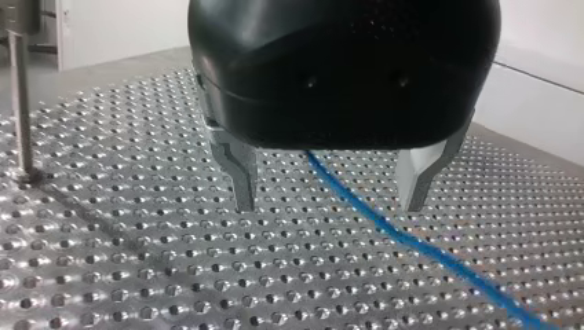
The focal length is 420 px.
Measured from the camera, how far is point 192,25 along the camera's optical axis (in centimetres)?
8.7

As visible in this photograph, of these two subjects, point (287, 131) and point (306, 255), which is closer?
point (287, 131)

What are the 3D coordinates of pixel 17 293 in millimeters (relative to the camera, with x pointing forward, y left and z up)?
(215, 143, -61)

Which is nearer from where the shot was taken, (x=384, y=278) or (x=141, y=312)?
(x=141, y=312)

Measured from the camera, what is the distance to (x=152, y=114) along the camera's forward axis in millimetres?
412

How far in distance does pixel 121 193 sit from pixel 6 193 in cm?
7.0

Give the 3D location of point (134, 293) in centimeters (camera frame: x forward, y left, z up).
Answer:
(23.4, 9.0, -6.6)

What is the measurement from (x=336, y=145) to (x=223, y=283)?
0.187 metres

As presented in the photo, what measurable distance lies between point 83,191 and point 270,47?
0.859ft

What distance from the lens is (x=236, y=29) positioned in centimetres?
7.8

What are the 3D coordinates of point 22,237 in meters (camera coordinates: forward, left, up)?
(0.247, 0.160, -0.037)

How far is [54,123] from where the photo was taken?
0.355 metres

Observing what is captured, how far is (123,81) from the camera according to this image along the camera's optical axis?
457mm

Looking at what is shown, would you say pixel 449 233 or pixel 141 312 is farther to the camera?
pixel 449 233

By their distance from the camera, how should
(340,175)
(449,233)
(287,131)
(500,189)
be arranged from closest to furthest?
(287,131) → (449,233) → (340,175) → (500,189)

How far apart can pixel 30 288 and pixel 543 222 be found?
0.452 meters

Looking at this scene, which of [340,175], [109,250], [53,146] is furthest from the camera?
[340,175]

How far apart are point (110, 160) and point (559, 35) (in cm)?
105.4

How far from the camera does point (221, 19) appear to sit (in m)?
0.079

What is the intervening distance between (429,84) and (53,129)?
0.348 metres

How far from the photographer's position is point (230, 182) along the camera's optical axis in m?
0.350

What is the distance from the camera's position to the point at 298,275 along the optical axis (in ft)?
0.914

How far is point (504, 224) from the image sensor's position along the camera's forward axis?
1.350ft
